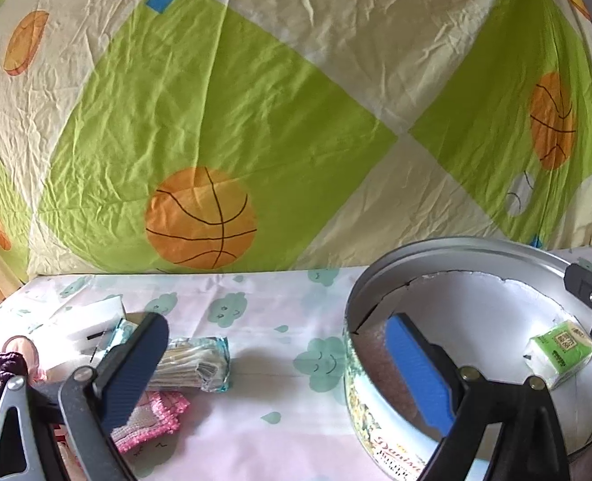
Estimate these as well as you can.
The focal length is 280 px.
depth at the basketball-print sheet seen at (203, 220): 12.4 inches
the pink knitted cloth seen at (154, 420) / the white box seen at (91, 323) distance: 6.0 inches
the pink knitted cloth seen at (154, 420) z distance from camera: 5.8 inches
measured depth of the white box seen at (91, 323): 9.0 inches
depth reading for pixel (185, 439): 5.7 inches
